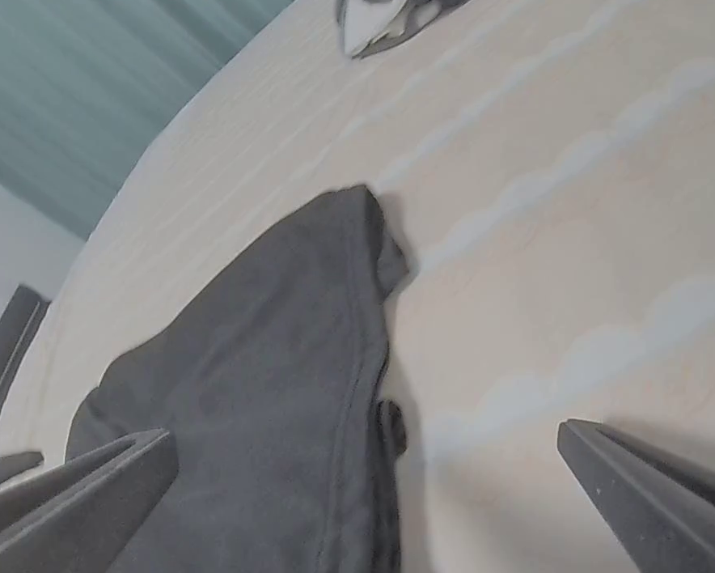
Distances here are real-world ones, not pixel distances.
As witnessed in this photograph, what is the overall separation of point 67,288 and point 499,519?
1.192m

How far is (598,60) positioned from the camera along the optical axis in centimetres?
16.1

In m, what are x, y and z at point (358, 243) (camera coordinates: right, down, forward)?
(0.001, -0.020, 0.194)

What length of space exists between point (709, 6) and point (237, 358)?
28.3 cm

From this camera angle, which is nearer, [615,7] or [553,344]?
[553,344]

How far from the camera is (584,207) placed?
0.137 metres

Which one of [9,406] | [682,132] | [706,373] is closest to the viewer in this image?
[706,373]

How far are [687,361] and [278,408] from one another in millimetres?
144

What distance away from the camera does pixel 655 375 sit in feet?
0.322

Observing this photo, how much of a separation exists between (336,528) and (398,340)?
0.245 ft

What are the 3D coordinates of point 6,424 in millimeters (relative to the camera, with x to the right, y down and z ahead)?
(-739, 318, 726)

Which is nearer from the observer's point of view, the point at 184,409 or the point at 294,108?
the point at 184,409

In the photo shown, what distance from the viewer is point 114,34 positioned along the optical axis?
1.416 meters

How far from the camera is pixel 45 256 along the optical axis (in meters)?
2.210

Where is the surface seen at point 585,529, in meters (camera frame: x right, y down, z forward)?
(0.057, 0.063, 0.093)

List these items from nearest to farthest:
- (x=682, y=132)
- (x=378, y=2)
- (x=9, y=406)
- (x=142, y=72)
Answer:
(x=682, y=132)
(x=378, y=2)
(x=9, y=406)
(x=142, y=72)

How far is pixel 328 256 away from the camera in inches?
8.05

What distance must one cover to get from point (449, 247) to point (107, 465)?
0.472ft

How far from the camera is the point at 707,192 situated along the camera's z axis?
10.6 centimetres

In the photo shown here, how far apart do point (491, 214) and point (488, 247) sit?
0.016 meters

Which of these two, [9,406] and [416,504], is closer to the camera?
[416,504]

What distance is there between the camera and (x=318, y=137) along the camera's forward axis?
333 millimetres

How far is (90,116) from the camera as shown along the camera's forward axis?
5.690 ft
